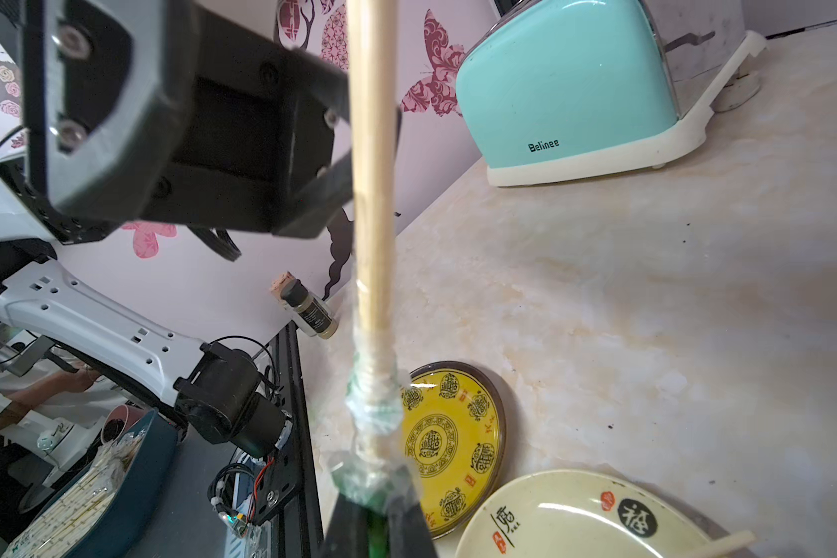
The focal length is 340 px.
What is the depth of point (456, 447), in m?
0.288
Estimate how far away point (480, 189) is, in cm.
60.5
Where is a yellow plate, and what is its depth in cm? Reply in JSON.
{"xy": [455, 422], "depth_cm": 30.6}
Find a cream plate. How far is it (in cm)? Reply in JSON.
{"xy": [565, 529], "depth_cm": 20.5}
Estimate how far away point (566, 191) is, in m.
0.437
